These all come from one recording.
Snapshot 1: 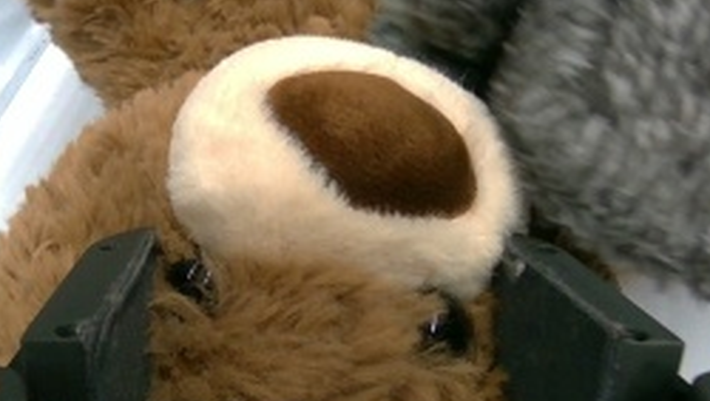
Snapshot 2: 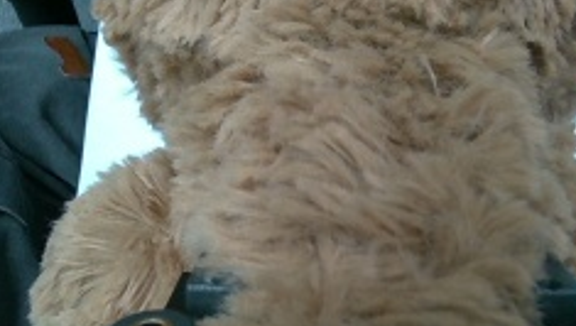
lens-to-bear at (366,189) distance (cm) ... 8
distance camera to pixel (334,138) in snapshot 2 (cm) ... 8
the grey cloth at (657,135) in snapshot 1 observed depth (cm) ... 11
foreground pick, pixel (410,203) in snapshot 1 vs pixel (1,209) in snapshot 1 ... pixel (410,203) in snapshot 1
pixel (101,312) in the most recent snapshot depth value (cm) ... 9
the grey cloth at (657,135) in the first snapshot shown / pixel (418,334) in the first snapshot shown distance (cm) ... 6
